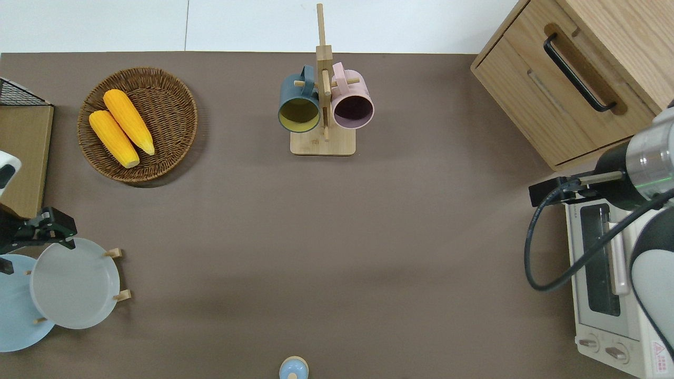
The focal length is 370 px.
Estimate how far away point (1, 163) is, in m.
0.433
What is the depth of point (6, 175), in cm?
43.9
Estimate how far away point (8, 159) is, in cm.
43.8
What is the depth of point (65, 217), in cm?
53.7
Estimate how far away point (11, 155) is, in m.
0.443
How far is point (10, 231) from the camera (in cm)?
46.4
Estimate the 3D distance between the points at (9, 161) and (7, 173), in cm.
1.6
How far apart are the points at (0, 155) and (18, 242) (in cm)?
13.0
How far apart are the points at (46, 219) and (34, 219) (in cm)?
1.7
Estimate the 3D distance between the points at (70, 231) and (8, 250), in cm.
7.3
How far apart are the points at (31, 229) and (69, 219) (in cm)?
5.1
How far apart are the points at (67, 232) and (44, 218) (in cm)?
4.4
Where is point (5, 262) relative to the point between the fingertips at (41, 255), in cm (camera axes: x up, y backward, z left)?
-0.7, 2.2, 3.8
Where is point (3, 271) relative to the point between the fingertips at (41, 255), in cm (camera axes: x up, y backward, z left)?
-1.8, 3.2, 3.1
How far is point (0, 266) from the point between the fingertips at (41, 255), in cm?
4.9
